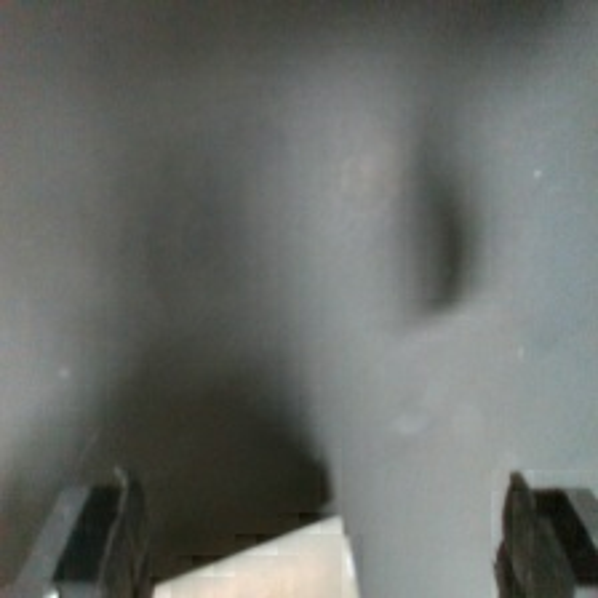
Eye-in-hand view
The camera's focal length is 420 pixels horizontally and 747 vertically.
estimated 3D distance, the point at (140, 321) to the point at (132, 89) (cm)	2.9
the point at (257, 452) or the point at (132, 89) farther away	point at (257, 452)
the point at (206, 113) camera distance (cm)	7.6
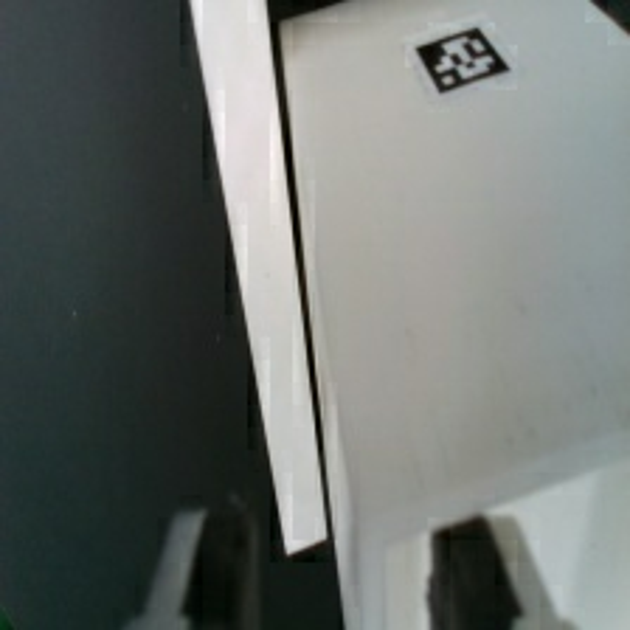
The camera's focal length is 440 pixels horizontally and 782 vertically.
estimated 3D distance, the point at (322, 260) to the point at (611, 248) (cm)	5.4
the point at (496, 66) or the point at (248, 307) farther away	point at (248, 307)
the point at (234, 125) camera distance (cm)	13.6
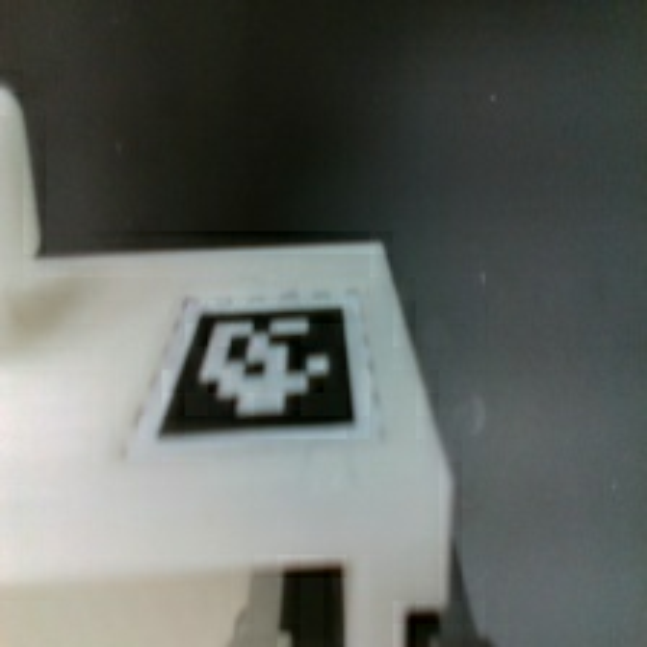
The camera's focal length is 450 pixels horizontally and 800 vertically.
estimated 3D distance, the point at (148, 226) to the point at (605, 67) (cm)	12.7
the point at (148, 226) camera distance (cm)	13.4
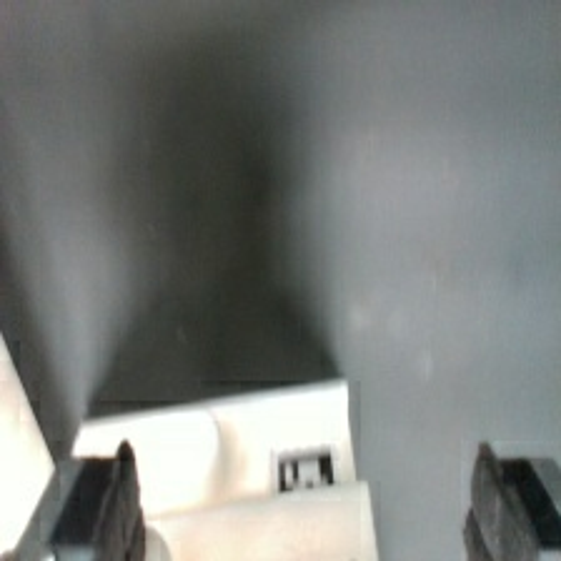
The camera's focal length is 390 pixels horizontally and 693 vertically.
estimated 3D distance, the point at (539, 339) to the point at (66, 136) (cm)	18.3
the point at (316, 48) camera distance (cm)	12.3
